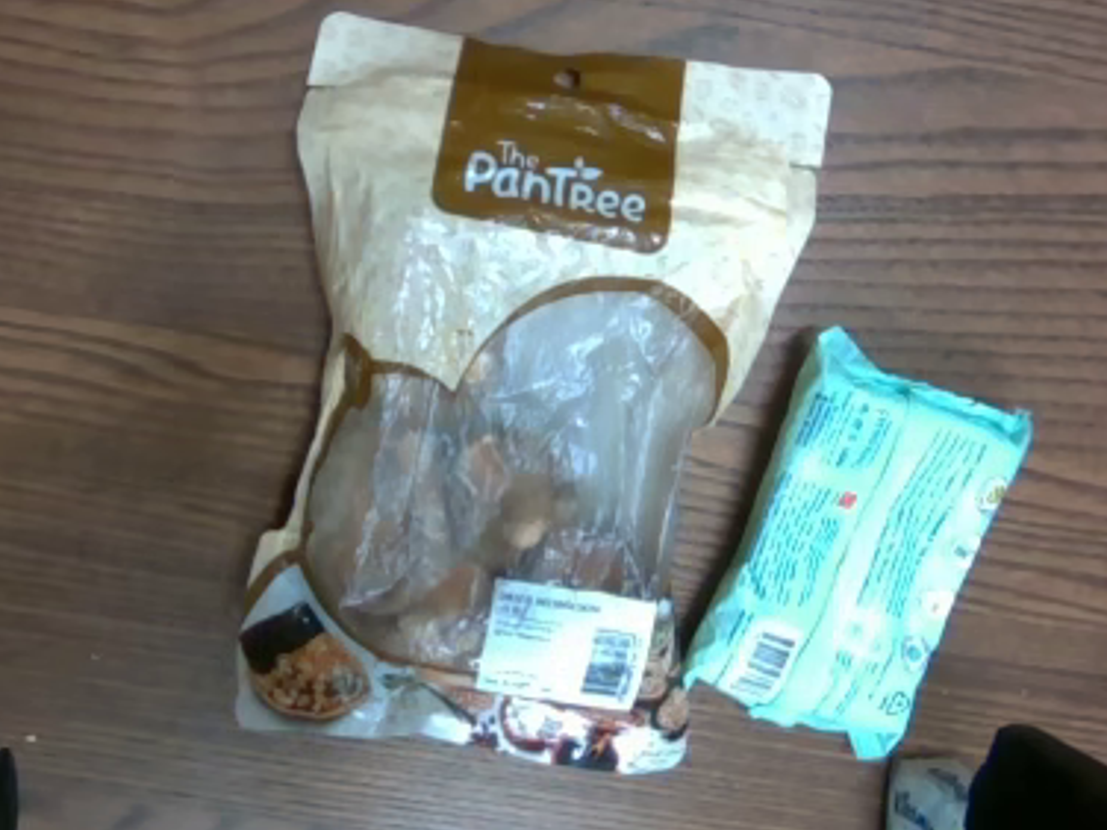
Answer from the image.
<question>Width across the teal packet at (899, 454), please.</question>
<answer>0.071 metres.</answer>
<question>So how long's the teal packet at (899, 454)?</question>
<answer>0.117 metres.</answer>
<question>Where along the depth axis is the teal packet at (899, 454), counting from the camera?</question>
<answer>0.292 metres.</answer>
